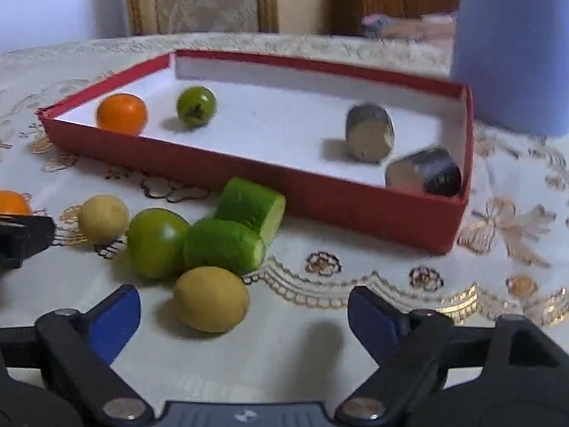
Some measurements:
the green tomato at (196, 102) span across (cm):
3.3
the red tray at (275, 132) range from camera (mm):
323
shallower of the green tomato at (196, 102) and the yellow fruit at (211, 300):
yellow fruit
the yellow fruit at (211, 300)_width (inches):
1.2
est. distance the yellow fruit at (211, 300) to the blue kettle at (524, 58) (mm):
339
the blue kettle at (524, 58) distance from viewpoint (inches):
11.4
